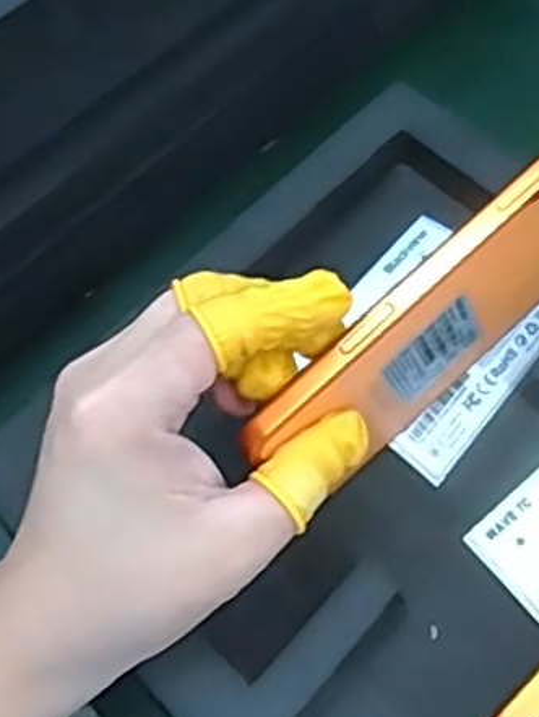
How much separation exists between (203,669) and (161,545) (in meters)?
0.062

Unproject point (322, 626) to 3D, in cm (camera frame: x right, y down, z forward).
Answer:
(1.6, 7.8, 28.0)

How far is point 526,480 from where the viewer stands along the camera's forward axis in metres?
0.307

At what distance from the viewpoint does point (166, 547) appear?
0.781 feet

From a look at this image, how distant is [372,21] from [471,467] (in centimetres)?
19.6

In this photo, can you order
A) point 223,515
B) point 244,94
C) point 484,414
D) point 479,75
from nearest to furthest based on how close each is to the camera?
point 223,515
point 484,414
point 244,94
point 479,75

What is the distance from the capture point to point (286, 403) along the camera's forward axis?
0.251 metres

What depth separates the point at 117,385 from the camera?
23.3cm

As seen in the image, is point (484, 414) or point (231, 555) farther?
point (484, 414)

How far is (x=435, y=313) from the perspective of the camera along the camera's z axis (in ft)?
0.852

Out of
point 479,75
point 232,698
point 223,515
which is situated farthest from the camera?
point 479,75

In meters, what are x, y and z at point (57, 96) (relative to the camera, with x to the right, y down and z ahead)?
(-0.071, -0.089, 0.304)

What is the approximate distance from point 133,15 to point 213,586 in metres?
0.186

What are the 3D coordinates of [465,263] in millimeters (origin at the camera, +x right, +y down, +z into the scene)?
(55, -27, 250)

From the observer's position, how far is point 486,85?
0.399 meters

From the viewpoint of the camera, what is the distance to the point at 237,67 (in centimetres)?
34.5

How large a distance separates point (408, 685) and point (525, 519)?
0.208ft

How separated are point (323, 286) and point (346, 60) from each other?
0.182 m

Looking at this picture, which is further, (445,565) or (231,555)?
(445,565)

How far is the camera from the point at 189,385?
233 millimetres

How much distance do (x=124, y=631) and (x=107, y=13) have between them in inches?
7.48

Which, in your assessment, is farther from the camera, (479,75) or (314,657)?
(479,75)

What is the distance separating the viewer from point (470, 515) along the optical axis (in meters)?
0.307
